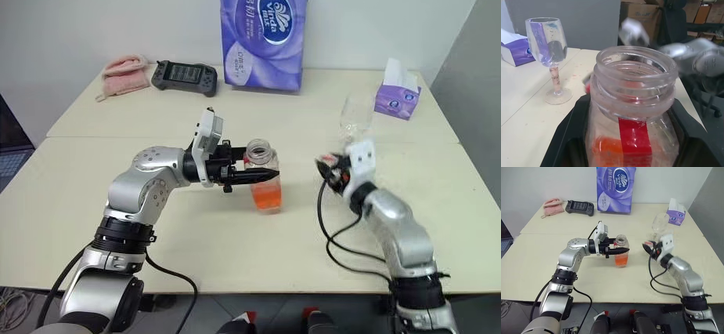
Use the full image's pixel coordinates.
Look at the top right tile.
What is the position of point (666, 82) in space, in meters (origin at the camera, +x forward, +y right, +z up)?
(0.062, 0.024, 0.000)

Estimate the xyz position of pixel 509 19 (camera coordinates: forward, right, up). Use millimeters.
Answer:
(686, -526, 324)

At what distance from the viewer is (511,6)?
664mm

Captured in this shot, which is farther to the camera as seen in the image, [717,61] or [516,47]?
[516,47]

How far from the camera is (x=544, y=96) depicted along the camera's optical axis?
1.103 feet

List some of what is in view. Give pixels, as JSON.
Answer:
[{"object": "dark office chair", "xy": [709, 105]}]

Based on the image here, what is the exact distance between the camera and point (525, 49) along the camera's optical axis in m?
0.46

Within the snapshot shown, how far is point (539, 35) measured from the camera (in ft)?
0.75

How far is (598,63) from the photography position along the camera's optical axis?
65 millimetres

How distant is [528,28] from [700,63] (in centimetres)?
30.9

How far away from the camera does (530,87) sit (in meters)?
0.36

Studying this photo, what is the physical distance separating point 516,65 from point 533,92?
7.07 inches

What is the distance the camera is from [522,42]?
461mm

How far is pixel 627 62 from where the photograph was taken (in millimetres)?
84

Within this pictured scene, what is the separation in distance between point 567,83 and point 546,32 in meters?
0.18

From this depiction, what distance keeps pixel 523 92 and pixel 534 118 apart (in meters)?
0.11

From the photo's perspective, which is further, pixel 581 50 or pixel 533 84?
pixel 581 50

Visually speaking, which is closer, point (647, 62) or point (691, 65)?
point (647, 62)
